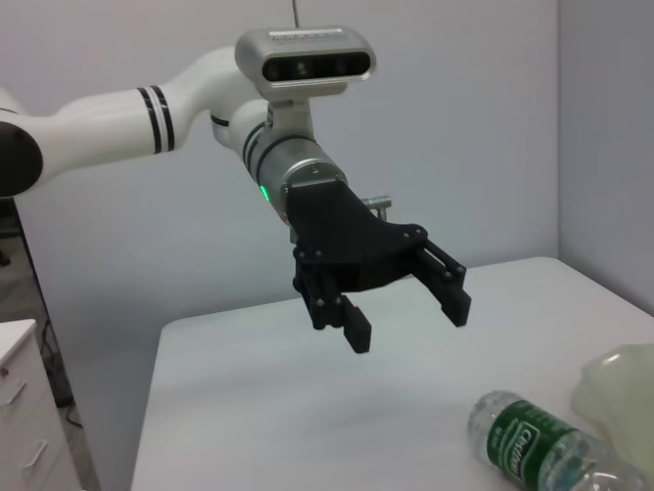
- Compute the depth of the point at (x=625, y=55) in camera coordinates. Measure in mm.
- 741 millimeters
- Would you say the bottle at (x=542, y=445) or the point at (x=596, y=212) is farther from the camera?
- The point at (x=596, y=212)
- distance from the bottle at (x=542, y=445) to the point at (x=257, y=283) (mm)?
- 553 millimeters
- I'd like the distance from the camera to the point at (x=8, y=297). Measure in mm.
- 2677 millimeters
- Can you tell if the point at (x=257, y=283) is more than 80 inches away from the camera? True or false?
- False
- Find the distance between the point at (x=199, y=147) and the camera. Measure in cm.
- 86.3 centimeters
